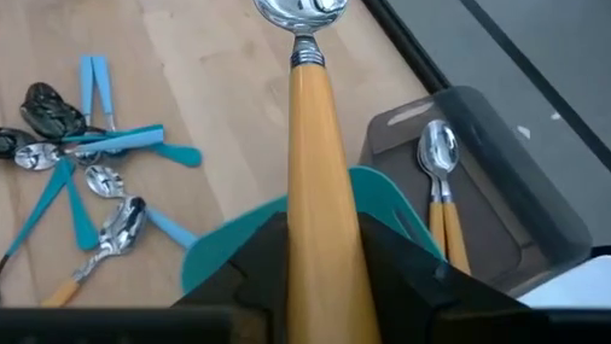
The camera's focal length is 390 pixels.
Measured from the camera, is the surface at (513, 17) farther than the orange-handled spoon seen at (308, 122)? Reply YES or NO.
YES
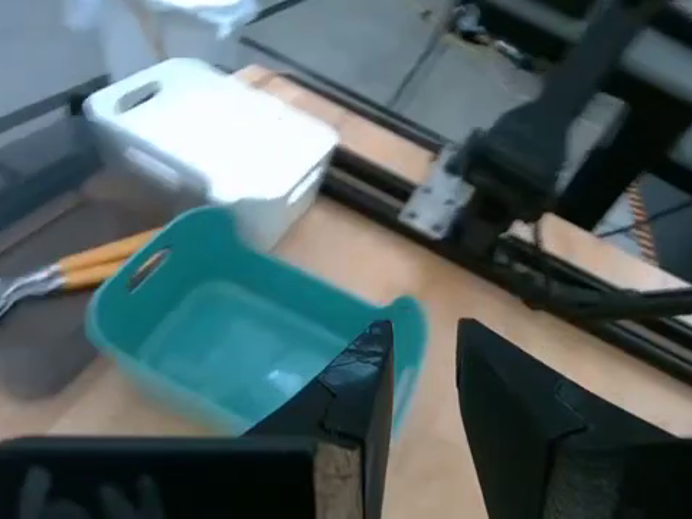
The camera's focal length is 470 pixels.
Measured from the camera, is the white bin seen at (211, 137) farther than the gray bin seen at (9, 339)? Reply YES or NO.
YES
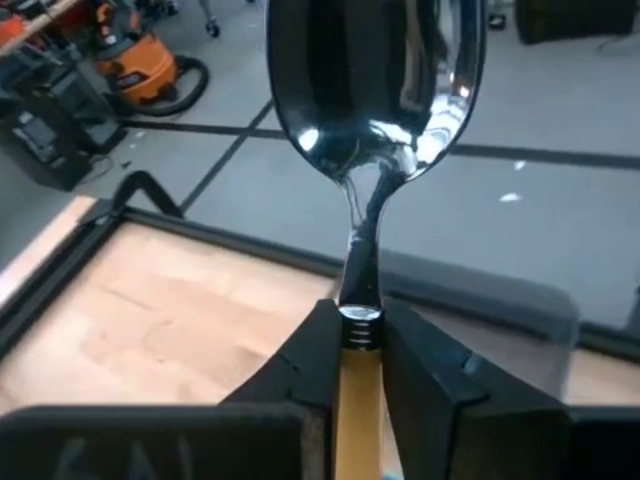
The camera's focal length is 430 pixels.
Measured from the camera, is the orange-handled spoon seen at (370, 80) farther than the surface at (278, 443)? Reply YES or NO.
YES
